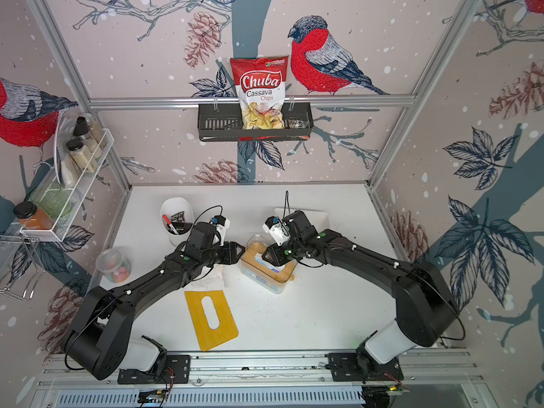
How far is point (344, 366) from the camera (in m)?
0.742
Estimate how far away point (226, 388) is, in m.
0.729
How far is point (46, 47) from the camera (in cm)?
77.5
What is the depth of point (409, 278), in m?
0.467
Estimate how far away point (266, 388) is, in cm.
72.7
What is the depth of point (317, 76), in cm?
91.8
